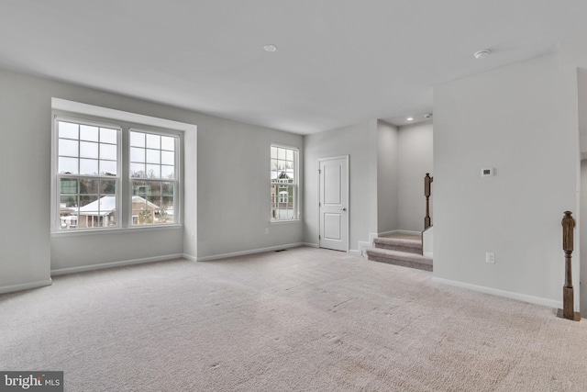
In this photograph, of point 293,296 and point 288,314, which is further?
point 293,296

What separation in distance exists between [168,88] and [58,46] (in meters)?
1.34

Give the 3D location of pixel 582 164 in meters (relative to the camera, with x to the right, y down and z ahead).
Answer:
(4.20, -0.45, 4.34)

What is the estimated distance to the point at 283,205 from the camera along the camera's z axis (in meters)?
7.10

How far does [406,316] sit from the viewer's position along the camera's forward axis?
299 cm

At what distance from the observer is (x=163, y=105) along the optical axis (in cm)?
502

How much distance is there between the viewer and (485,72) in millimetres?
3650

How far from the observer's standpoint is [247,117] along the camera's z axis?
19.1 feet

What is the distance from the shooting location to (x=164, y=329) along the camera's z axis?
8.88 ft

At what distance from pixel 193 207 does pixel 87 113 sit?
221 cm

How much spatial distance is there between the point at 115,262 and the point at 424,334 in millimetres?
4766

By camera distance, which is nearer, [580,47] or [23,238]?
[580,47]

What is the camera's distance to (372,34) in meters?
2.82

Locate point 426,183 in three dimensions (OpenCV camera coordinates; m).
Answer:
(2.44, -0.24, 5.47)

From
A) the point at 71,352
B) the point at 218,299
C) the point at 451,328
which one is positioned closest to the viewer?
the point at 71,352

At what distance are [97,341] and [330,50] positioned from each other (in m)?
3.46

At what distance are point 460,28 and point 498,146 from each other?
1574mm

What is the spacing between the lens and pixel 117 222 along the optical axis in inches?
200

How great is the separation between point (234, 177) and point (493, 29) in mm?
4633

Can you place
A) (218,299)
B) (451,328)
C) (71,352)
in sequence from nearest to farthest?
1. (71,352)
2. (451,328)
3. (218,299)

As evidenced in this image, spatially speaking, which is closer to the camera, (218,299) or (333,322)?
(333,322)

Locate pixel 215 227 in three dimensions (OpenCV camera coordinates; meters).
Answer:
(-1.50, 0.60, 5.73)

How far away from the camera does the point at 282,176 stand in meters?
7.10
